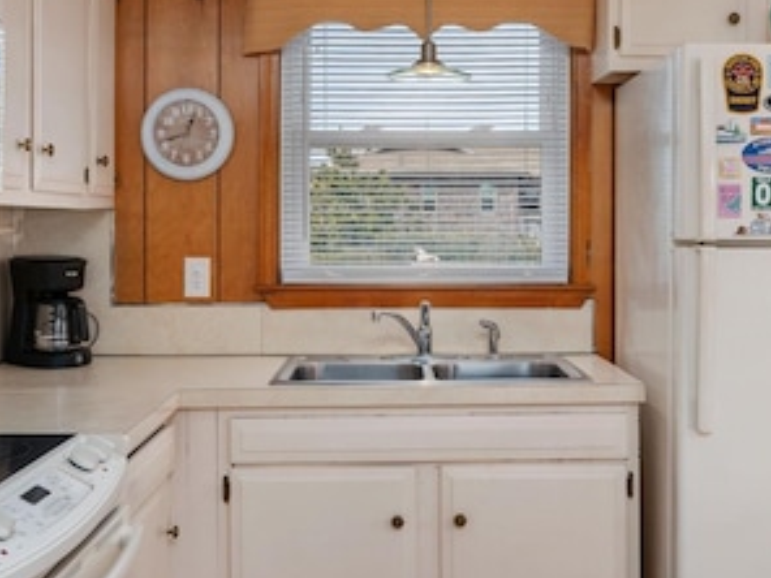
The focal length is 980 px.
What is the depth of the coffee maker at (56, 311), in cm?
282.8
